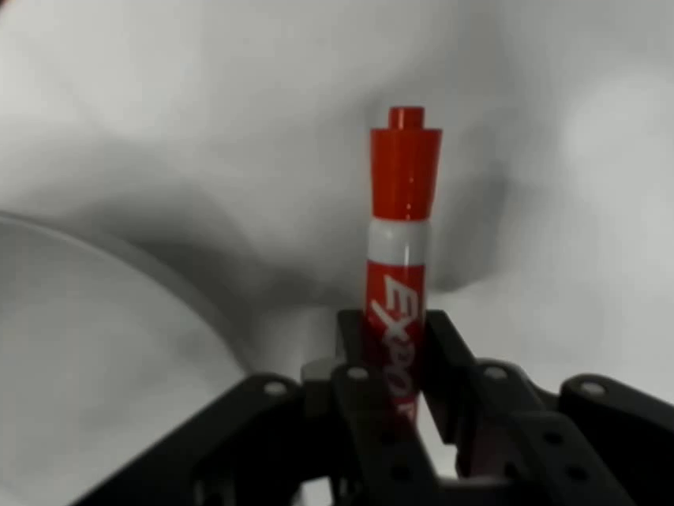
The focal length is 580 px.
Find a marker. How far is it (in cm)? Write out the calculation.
Location: (405, 143)
Edge pixels: (368, 262), (425, 264)
Size in the image = √((425 - 368)² + (264 - 262)²) = 57 px
True size ≈ 1.5 cm
Distance from the camera = focal length × true size / size in the image = 580 × 1.5 / 57 = 15.3 cm
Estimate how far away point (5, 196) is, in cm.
18.8
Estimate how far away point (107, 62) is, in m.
0.18
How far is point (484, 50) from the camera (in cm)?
17.8
